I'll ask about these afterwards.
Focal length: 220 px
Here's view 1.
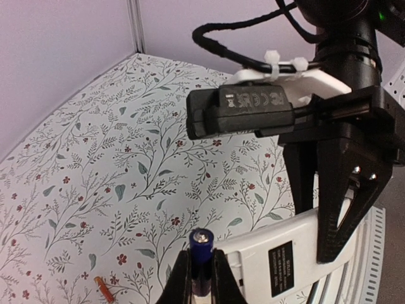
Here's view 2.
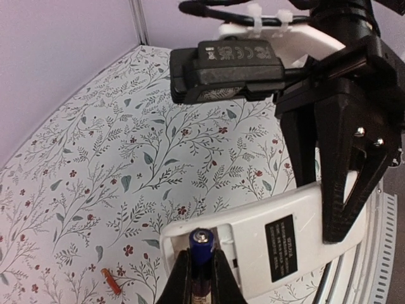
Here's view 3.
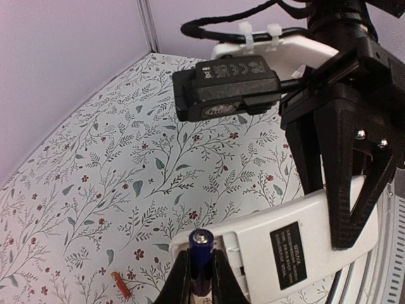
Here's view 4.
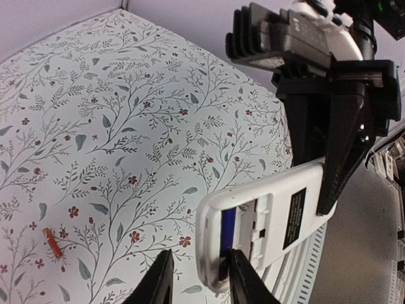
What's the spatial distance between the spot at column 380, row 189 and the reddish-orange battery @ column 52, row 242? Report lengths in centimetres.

86.3

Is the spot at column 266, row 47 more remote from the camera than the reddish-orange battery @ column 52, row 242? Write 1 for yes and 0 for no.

0

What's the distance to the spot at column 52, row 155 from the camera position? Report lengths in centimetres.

29.5

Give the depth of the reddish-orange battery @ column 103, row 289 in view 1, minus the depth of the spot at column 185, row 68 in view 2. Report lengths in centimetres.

15.2

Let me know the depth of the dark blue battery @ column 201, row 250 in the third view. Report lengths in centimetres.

8.0

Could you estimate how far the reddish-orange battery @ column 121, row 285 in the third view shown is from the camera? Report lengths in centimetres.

25.5

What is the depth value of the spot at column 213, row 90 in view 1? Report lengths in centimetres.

10.3

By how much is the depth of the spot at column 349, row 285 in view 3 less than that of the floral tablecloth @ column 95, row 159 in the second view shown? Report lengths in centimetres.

18.0

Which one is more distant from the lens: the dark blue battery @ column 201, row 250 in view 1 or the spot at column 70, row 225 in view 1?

spot at column 70, row 225 in view 1

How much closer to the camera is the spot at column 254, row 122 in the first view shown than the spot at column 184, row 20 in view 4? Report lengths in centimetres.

51.3

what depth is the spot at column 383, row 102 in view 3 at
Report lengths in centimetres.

8.7

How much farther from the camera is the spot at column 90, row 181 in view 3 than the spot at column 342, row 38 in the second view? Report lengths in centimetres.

28.5

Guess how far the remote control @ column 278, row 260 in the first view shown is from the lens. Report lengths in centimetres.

10.8

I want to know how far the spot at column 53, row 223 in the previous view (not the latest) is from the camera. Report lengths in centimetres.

33.1

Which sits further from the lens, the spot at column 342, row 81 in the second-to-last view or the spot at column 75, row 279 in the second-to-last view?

spot at column 75, row 279 in the second-to-last view

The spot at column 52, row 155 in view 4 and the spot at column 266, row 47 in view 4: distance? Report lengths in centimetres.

34.8

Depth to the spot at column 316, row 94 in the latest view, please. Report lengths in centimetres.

12.8

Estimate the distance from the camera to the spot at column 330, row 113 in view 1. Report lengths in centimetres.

11.5

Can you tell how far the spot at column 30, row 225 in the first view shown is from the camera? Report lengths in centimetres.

30.0

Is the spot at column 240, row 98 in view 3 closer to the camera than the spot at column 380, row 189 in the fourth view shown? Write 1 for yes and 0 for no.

1

